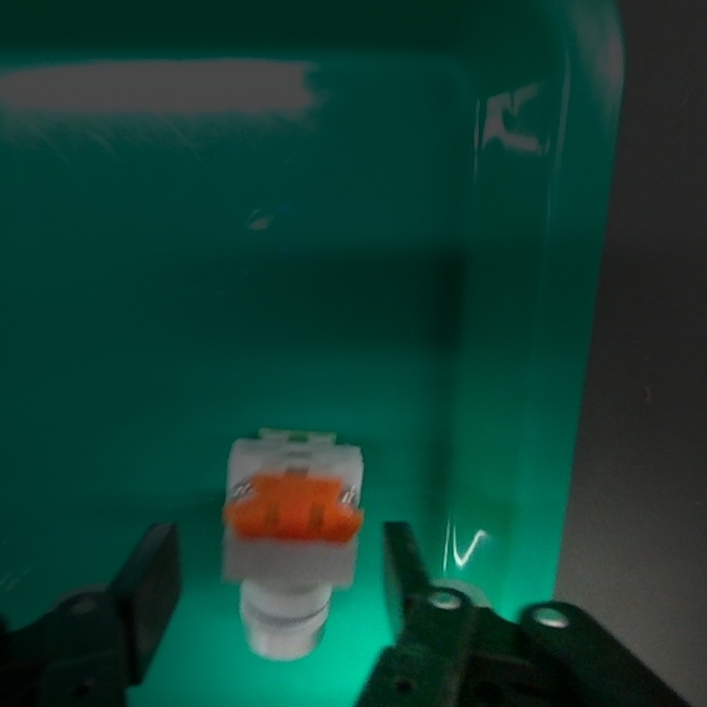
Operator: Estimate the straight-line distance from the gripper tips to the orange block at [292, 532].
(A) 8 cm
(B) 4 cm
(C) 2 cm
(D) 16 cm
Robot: (C)
